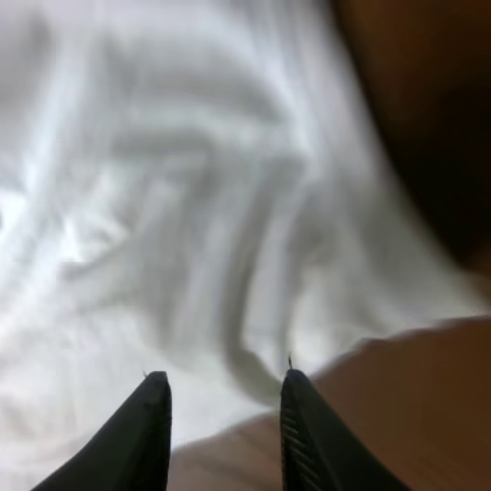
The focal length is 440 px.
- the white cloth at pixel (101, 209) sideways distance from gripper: 2 inches left
